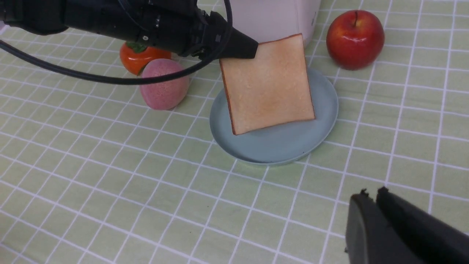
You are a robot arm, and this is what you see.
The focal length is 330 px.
A gripper closing on the toasted bread needs an opening of about 108 millimeters.
The estimated depth of the plate from the camera is 458 millimeters.
